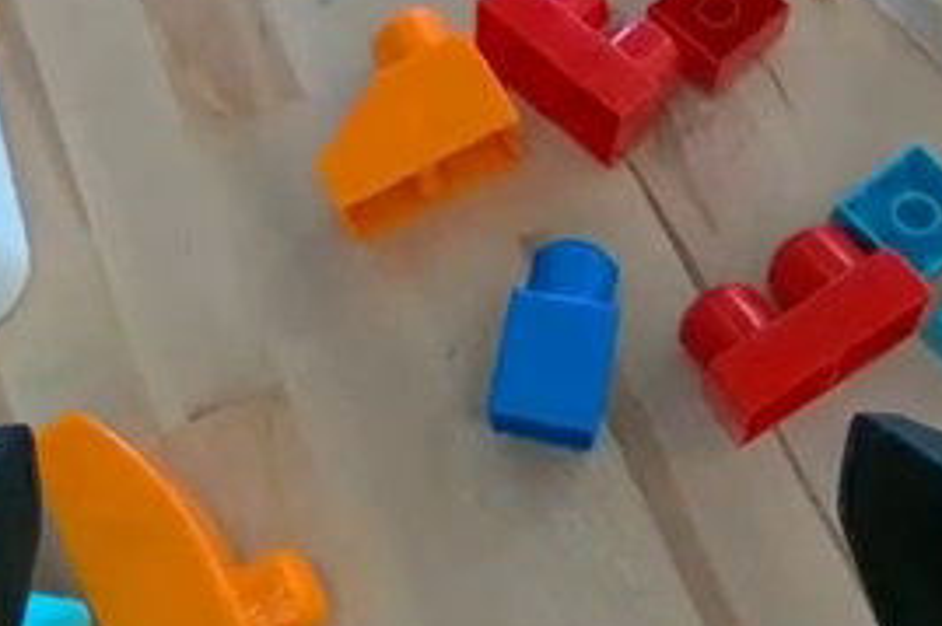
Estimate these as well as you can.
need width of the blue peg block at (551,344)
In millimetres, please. 35 millimetres
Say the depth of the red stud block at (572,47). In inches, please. 14 inches
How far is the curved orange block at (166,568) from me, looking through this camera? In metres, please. 0.33 metres
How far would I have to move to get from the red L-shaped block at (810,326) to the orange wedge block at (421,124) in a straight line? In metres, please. 0.13 metres
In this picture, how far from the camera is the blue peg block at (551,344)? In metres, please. 0.33 metres
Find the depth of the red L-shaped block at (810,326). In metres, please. 0.32 metres
